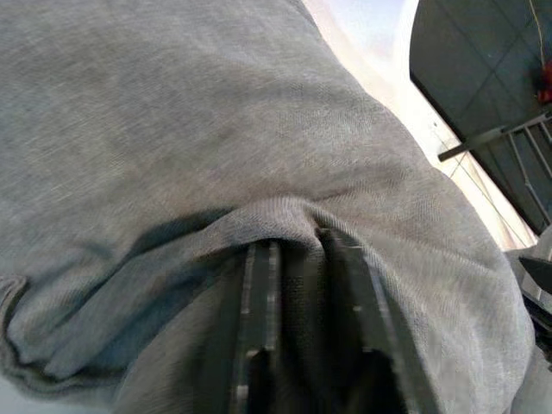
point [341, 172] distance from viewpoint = 0.124 m
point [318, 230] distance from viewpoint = 0.099 m
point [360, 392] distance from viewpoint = 0.067 m
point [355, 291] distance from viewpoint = 0.074 m
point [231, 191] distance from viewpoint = 0.109 m
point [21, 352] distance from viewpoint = 0.105 m
